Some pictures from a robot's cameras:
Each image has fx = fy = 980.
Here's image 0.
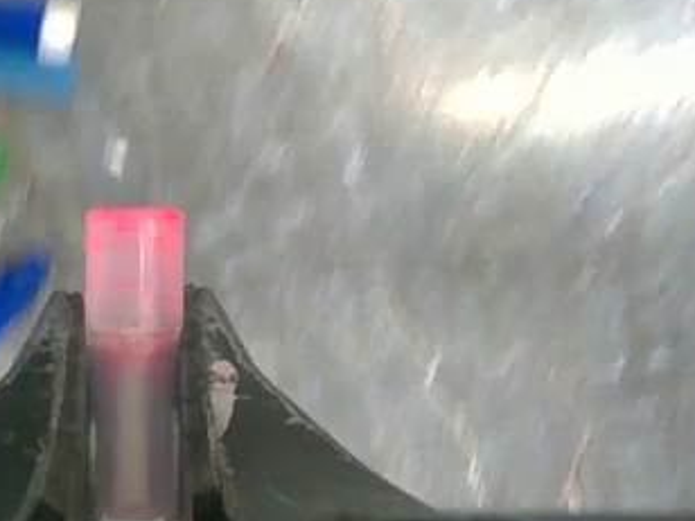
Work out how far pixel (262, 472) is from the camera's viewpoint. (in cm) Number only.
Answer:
8.1
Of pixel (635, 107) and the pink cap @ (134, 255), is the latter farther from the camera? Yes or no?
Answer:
no
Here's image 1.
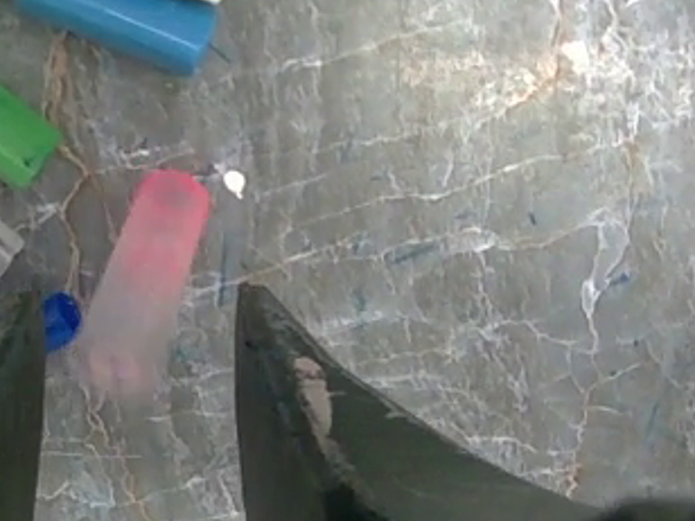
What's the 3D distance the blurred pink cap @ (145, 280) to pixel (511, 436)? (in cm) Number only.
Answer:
7.4
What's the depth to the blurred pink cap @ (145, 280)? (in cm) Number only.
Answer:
17.2
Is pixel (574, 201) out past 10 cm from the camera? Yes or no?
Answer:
yes
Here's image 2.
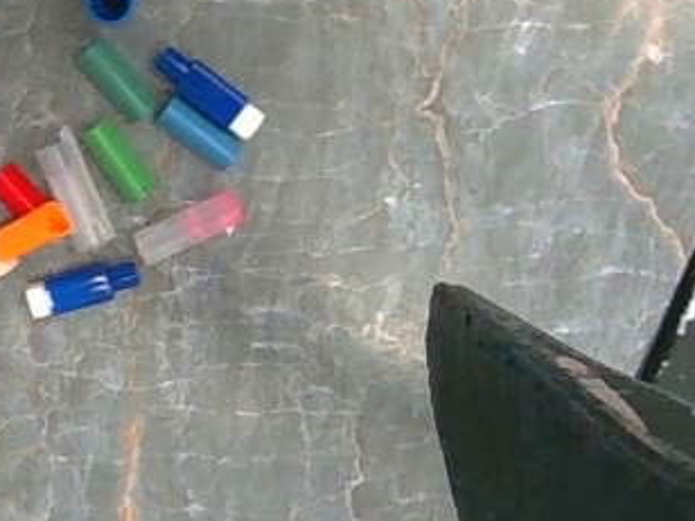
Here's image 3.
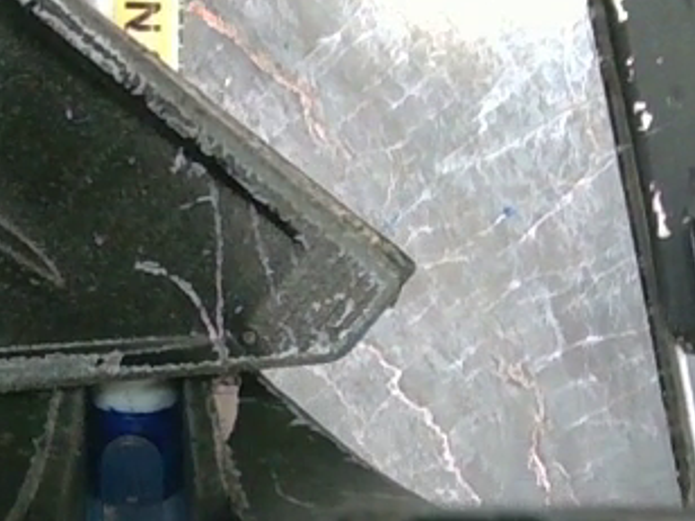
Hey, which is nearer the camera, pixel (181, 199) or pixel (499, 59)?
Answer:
pixel (181, 199)
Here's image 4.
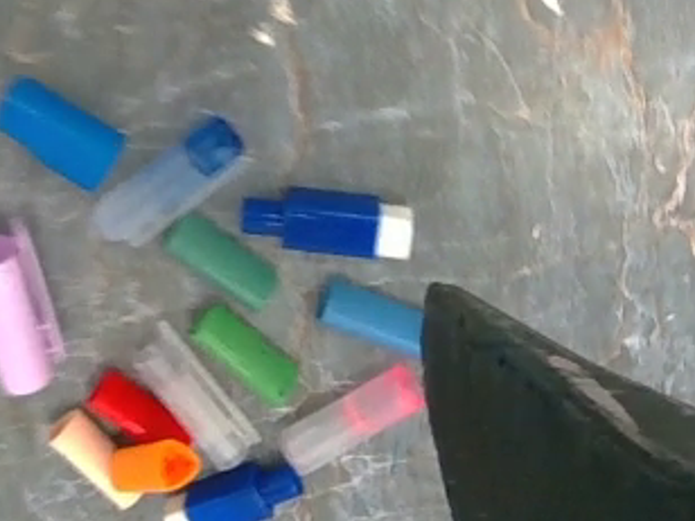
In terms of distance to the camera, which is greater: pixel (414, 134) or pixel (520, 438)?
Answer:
pixel (414, 134)
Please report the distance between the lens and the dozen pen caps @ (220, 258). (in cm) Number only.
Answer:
24.6
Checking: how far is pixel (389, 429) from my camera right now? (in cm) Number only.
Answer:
27.7
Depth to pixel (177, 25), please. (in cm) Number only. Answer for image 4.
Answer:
22.8
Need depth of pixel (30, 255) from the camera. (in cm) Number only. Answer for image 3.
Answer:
9.5
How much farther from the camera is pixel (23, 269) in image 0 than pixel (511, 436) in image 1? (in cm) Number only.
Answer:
7.6
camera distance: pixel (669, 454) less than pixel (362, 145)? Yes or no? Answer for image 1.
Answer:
no
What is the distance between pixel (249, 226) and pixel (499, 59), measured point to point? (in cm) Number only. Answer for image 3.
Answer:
20.3
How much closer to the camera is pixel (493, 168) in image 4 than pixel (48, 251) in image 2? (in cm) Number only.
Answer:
9.5
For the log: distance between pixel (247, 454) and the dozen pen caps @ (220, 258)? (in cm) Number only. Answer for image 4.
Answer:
6.6
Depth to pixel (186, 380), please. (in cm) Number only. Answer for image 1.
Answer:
18.1
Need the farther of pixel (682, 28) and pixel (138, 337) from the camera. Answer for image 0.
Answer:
pixel (682, 28)
